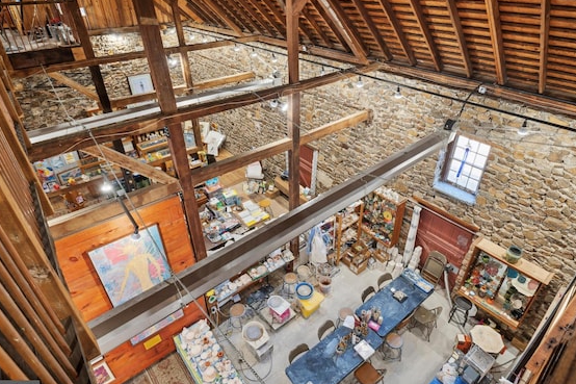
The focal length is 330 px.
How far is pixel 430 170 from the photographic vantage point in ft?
24.3

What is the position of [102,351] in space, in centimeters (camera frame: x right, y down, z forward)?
(-145, 124, 272)

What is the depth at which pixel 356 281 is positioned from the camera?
333 inches

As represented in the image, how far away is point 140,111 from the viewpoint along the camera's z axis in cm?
686

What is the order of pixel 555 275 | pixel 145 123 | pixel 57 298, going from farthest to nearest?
pixel 555 275 > pixel 145 123 > pixel 57 298

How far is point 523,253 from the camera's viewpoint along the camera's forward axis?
21.3 ft

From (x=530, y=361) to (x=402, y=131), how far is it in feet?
19.9

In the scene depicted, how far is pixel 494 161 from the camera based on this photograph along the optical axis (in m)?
6.35

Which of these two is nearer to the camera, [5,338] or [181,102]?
[5,338]

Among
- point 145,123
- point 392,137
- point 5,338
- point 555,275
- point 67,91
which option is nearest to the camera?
point 5,338

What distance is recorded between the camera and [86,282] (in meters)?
5.33

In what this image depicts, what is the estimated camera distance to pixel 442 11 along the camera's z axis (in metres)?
5.05

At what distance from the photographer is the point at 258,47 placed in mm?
10565

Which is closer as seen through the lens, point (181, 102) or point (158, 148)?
point (181, 102)

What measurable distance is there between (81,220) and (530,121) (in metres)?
7.43

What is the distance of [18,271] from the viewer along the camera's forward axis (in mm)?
1453

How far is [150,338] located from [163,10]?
11210mm

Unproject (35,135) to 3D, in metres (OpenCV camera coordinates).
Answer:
(-4.15, -0.93, 5.66)

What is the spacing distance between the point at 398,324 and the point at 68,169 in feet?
32.6

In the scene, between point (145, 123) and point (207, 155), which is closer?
point (145, 123)

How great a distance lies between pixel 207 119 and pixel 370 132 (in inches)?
312

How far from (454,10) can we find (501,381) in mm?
5249

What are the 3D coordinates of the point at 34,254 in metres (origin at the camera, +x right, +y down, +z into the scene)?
(-1.22, 0.30, 1.68)
